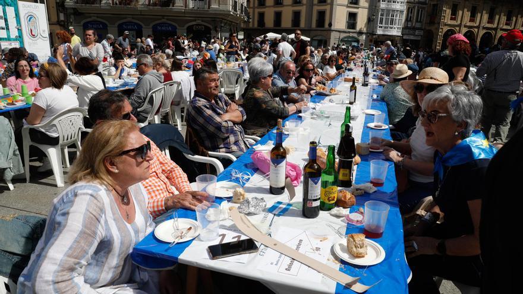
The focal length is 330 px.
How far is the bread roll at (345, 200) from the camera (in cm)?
183.2
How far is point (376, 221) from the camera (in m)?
1.568
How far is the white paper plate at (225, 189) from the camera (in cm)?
202.7
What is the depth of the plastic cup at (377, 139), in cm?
284.2
